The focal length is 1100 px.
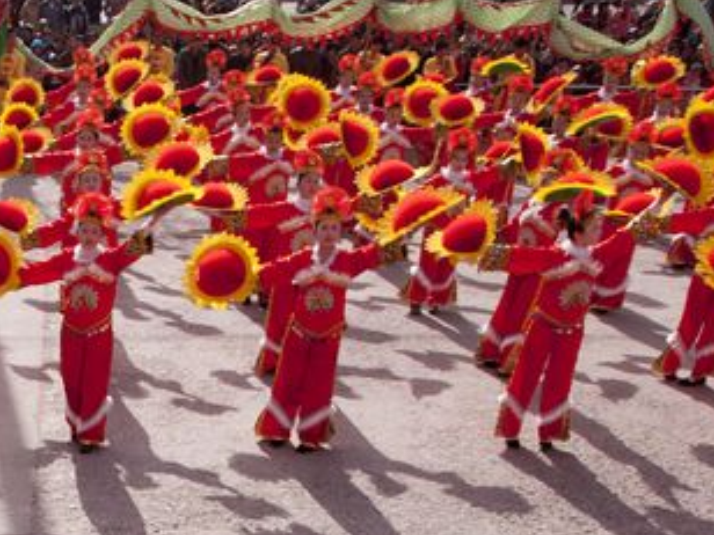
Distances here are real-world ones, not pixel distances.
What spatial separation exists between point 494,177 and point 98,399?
5.23 meters

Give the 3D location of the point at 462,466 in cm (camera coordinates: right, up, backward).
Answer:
(60, -124, -733)

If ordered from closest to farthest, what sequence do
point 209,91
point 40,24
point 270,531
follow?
1. point 270,531
2. point 209,91
3. point 40,24

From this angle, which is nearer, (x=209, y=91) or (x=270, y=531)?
(x=270, y=531)

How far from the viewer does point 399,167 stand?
24.8 ft

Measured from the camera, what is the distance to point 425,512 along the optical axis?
263 inches

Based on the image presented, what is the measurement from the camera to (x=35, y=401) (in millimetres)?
7519

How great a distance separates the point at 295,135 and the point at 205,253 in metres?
3.56

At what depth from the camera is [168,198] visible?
6.41 metres

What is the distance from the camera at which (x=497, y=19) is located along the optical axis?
17.6 metres

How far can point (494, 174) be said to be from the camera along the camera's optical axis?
10799mm

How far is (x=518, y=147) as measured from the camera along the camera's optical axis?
9.89 m

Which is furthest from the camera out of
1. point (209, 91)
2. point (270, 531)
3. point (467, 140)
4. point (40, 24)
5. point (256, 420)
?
point (40, 24)

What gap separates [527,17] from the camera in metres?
17.2

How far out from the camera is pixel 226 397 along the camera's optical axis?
314 inches

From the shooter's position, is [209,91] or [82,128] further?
[209,91]

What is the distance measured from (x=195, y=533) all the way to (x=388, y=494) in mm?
1275

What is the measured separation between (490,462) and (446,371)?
1531 mm

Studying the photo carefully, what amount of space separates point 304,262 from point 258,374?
74.6 inches

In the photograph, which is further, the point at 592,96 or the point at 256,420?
the point at 592,96

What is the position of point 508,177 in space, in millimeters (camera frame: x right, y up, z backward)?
(1336, 859, -11343)

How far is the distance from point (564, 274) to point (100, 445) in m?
2.97

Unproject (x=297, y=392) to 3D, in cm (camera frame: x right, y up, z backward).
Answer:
(-39, -79, -713)
